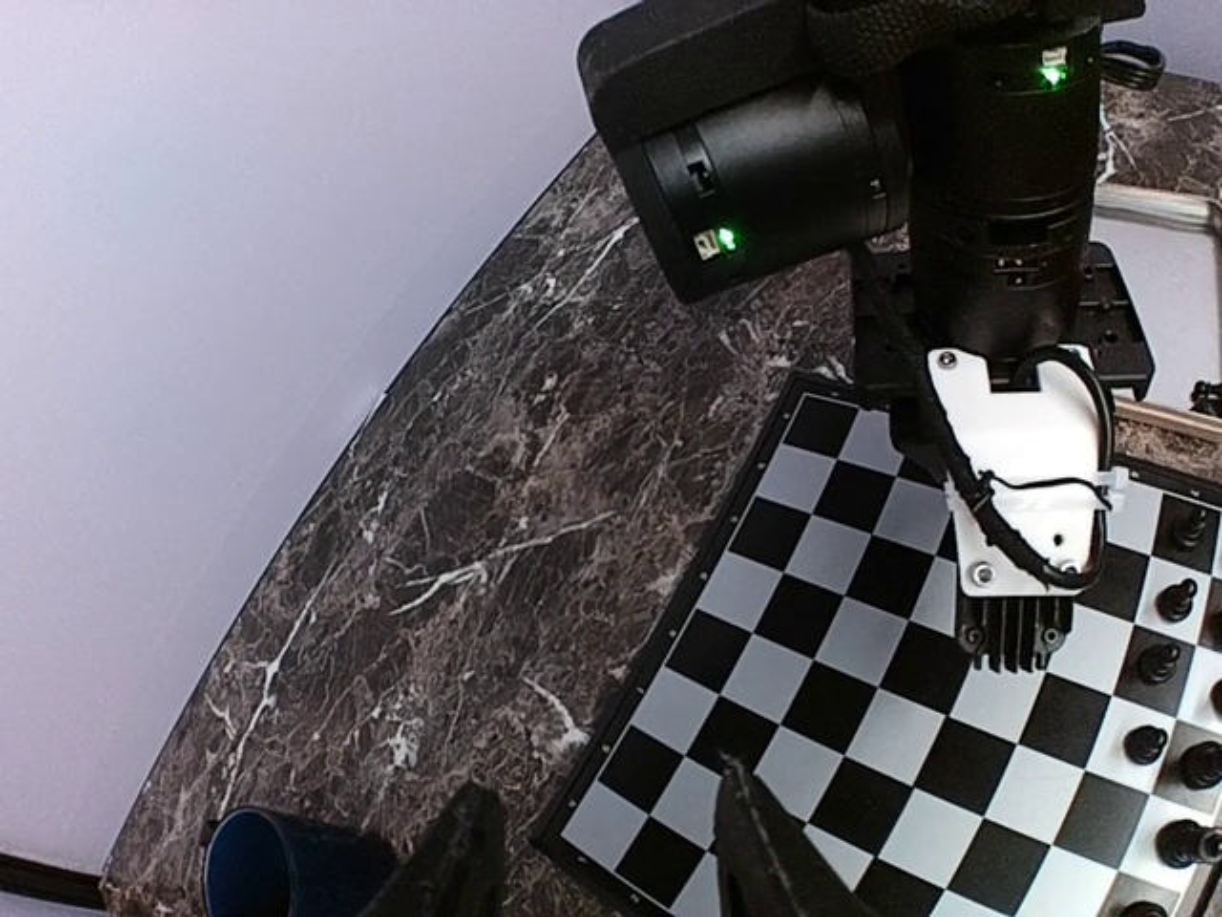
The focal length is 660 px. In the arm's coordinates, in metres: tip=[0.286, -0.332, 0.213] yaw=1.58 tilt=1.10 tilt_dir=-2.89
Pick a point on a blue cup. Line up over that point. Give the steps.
Blue cup: at (273, 864)
Going straight down, the gripper lands at: (811, 833)
Offset right in the picture ≈ -0.303 m
Offset up in the picture ≈ -0.023 m
Picture right, in the arm's axes = (cos(yaw), sin(yaw)) = (cos(1.58), sin(1.58)) = (-0.009, 1.000)
Picture up, in the arm's axes = (-sin(yaw), cos(yaw)) = (-1.000, -0.009)
Move = offset right · picture right + offset up · picture up = -0.303 · (-0.009, 1.000) + (-0.023) · (-1.000, -0.009) = (0.026, -0.303) m
New position = tip + move = (0.286, -0.332) + (0.026, -0.303) = (0.312, -0.635) m
Length of the move = √(0.026² + (-0.303)²) = 0.304 m
Already lined up (within 0.02 m)? 0.304 ≥ 0.02, so no
